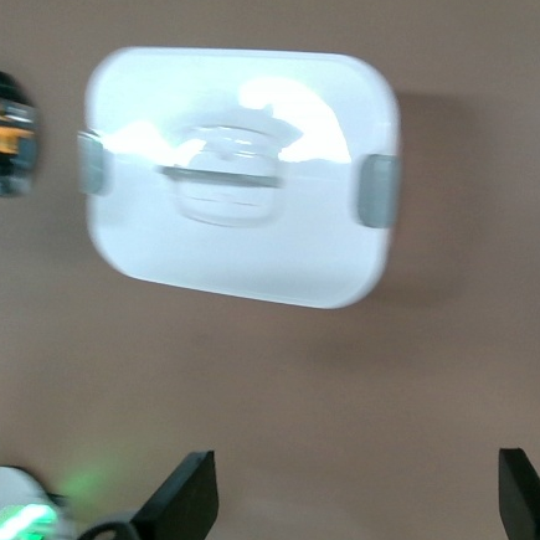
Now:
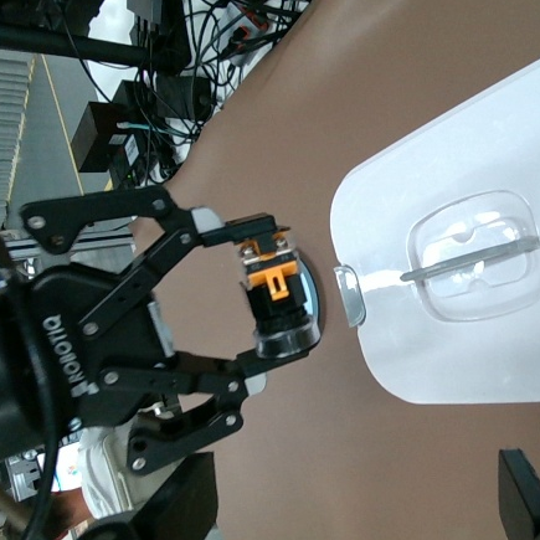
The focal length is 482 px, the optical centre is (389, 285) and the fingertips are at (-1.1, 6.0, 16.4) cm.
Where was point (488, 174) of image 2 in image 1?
[257, 117]
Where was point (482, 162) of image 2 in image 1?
[257, 105]
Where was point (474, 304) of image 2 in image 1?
[216, 212]
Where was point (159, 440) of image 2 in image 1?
out of view
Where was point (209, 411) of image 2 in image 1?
out of view
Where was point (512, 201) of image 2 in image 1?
[269, 145]
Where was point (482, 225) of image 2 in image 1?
[242, 153]
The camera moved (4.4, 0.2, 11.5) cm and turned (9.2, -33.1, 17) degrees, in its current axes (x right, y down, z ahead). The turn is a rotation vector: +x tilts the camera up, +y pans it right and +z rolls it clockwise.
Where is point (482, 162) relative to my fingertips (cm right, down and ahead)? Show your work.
Same point in image 1: (257, 105)
Lens distortion: small
With the camera's turn undone = (257, 105) rotated by (-9.2, 33.1, -17) degrees = (505, 194)
Disparity in y = 194 - 162 = 32 px
Pixels from centre = 194 - 285 = -91 px
Depth = (focal length * move down - pixels from centre * move ahead) / disparity = (482 * 0.2 - (-91) * 11.5) / 32 = (96.4 - (-1046.5)) / 32 = 1142.9 / 32 = 35.7 cm
Right of the camera = (x - centre x) * depth / focal length = (482 - 389) * 35.7 / 482 = 6.9 cm
Down from the camera = (y - centre y) * depth / focal length = (162 - 285) * 35.7 / 482 = -9.1 cm
Offset = (right, down, depth) - fingertips = (6.9, -9.1, 35.7) - (-1.1, 6.0, 16.4) = (8.0, -15.1, 19.3) cm
If I closed now, would that point be between the fingertips? no
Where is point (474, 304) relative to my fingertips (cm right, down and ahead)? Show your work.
Same point in image 1: (216, 212)
Lens distortion: small, but there's too little parallax to triangulate reliably
Estimated depth: about 39.6 cm
Right of the camera = (x - centre x) * depth / focal length = (474 - 389) * 39.6 / 482 = 7.0 cm
Down from the camera = (y - centre y) * depth / focal length = (304 - 285) * 39.6 / 482 = 1.6 cm
Offset = (right, down, depth) - fingertips = (7.0, 1.6, 39.6) - (-1.1, 6.0, 16.4) = (8.1, -4.4, 23.2) cm
If I closed now, would that point be between the fingertips? no
